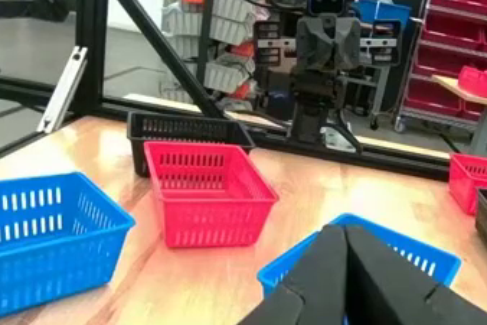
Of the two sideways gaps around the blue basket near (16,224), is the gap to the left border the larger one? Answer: No.
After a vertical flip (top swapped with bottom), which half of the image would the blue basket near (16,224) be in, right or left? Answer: Left.
